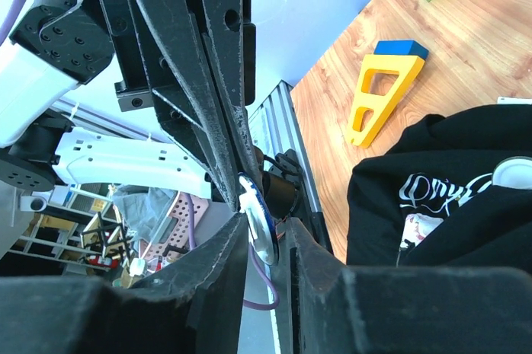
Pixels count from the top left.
How much reach is still needed along the approach axis to get level with the black garment near (530, 230)? Use m. Number only.
0.017
Does the black garment near (530, 230) lie left or right of the jaws?
right
